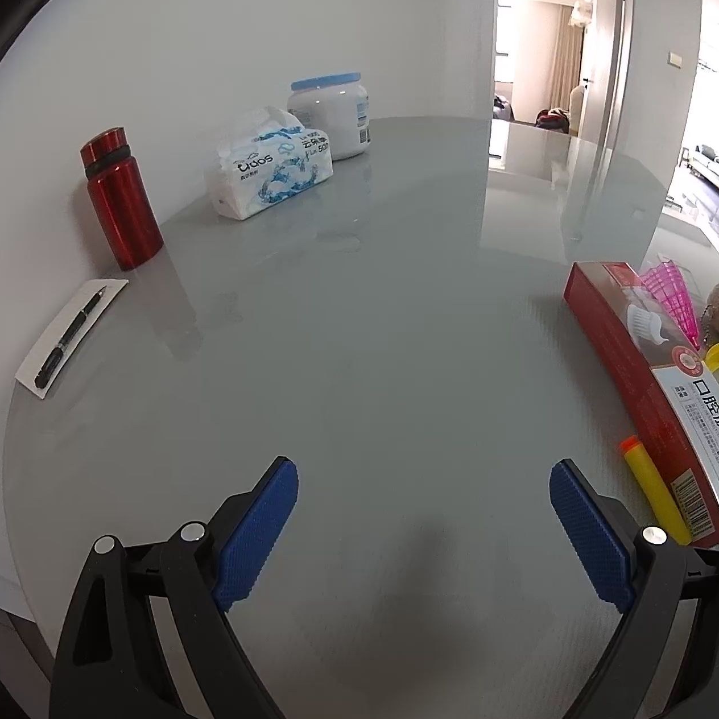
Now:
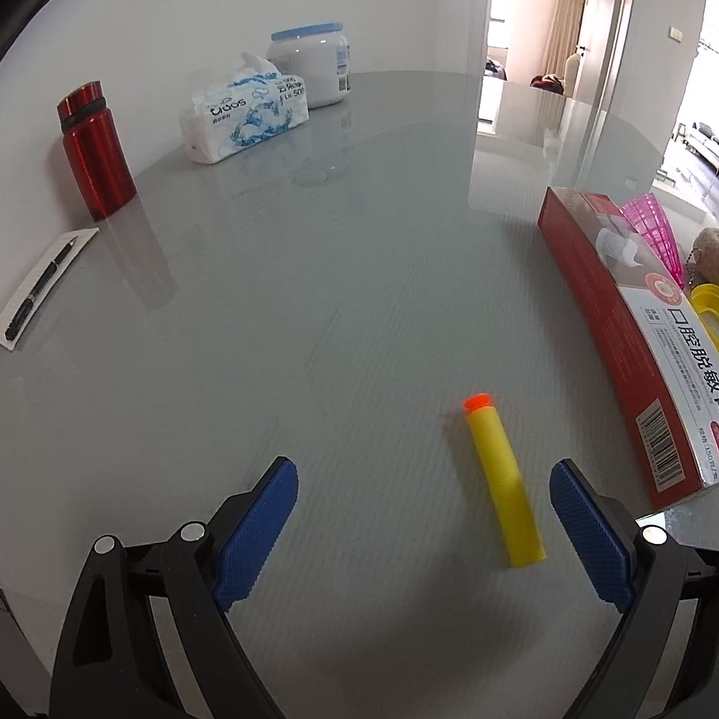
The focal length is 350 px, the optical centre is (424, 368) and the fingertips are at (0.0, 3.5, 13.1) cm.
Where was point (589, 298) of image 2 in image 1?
[622, 374]
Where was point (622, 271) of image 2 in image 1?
[652, 350]
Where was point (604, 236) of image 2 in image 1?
[632, 314]
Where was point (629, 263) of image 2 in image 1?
[657, 340]
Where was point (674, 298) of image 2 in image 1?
[697, 369]
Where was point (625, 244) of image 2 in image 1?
[651, 320]
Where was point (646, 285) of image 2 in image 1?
[673, 361]
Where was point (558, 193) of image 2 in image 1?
[583, 267]
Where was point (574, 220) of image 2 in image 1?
[603, 299]
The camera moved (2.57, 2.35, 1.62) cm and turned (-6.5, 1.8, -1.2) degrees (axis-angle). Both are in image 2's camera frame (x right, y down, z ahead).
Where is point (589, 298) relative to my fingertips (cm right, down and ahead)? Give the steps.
Same point in image 1: (622, 374)
Lens distortion: too large to triangulate
Depth by eye ≈ 18.2 cm
Right of the camera ≈ 9.5 cm
Down from the camera ≈ -4.0 cm
From the fingertips = (right, down, depth) - fingertips = (9.5, -4.0, 18.2) - (0.0, 3.5, 13.1) = (9.5, -7.5, 5.1) cm
Between the fingers? no
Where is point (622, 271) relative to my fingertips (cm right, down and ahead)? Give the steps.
Same point in image 1: (652, 350)
Lens distortion: too large to triangulate
Depth by eye ≈ 16.1 cm
Right of the camera ≈ 10.6 cm
Down from the camera ≈ -5.2 cm
From the fingertips = (right, down, depth) - fingertips = (10.6, -5.2, 16.1) - (0.0, 3.5, 13.1) = (10.6, -8.7, 3.0) cm
Between the fingers? no
